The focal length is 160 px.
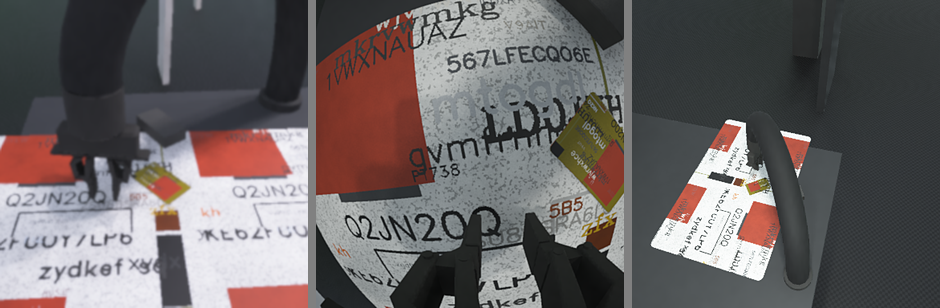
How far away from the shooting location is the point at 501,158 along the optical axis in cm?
9.7

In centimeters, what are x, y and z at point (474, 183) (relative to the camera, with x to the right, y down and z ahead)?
(0.2, 1.9, 10.1)

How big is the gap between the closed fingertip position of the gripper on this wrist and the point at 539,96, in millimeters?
87

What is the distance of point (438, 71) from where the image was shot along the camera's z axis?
9.1 centimetres

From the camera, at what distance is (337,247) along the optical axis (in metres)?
0.132

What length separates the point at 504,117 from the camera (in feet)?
0.304

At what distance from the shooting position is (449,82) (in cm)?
9.2

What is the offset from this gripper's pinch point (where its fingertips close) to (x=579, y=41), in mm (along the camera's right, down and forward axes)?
(55, -130, -18)

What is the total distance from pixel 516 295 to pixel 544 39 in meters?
0.225

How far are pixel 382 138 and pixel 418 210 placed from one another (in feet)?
0.182

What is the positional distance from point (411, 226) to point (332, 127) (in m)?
0.104

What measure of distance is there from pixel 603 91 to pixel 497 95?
7.9 cm

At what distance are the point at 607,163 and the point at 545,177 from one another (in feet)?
0.171

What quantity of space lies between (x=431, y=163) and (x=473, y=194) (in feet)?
0.107

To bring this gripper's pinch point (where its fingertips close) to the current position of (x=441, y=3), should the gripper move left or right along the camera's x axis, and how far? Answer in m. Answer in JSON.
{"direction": "left", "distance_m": 0.044}

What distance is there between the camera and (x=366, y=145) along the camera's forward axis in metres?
0.104

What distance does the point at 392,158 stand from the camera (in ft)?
0.339

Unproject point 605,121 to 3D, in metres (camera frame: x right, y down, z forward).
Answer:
(0.094, -0.024, 0.085)

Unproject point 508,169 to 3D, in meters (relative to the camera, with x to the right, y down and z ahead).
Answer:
(0.023, 0.010, 0.098)

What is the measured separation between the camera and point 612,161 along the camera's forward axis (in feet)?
0.292

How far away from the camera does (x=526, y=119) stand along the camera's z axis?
9.2 centimetres
